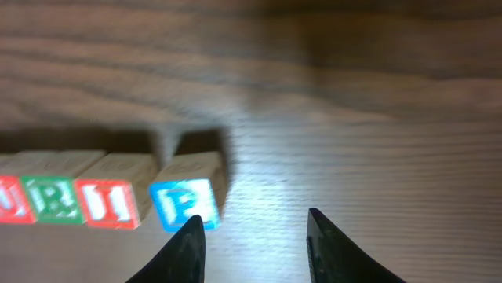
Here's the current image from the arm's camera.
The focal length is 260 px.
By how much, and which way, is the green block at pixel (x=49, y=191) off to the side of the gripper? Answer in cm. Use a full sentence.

The sideways correction needed to align the end effector with the green block at pixel (x=49, y=191) is 10.4 centimetres to the left.

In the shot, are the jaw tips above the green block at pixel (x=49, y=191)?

No.

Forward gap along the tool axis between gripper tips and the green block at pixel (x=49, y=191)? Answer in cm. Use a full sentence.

The green block at pixel (x=49, y=191) lies ahead of the gripper tips, along the gripper axis, by 3.6 centimetres.

